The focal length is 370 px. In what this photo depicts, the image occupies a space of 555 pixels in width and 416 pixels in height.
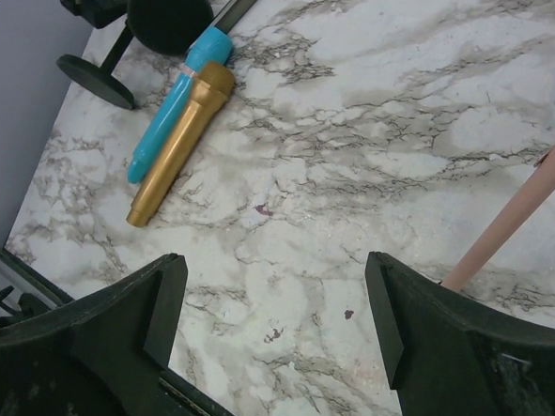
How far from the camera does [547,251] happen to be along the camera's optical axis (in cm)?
27.1

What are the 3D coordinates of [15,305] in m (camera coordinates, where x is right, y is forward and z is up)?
(-0.433, 0.613, -0.162)

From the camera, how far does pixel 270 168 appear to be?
421 millimetres

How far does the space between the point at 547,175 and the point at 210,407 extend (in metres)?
0.37

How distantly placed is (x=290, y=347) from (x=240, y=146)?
23.9cm

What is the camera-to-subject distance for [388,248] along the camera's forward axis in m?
0.33

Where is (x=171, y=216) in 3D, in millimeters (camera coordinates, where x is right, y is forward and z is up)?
(-138, 482, -11)

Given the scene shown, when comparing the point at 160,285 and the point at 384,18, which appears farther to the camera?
the point at 384,18

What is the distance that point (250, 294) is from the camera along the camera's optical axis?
39.4 cm

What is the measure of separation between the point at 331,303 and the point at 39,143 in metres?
0.68

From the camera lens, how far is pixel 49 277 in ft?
1.93

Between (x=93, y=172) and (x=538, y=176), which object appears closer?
(x=538, y=176)

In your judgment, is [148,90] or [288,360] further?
[148,90]

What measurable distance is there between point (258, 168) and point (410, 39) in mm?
211

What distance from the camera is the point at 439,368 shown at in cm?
7.8

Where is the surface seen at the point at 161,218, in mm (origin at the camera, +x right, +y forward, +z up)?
(-154, 492, -14)

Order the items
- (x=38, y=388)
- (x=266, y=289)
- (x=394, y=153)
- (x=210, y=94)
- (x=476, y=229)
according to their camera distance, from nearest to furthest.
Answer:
(x=38, y=388), (x=476, y=229), (x=394, y=153), (x=266, y=289), (x=210, y=94)

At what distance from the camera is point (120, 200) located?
0.54 m

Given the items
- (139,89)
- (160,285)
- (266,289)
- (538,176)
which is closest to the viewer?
(160,285)

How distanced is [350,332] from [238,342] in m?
0.12

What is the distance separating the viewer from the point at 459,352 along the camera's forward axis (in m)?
0.07

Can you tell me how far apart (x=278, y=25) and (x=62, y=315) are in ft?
1.53

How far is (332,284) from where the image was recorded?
0.35m
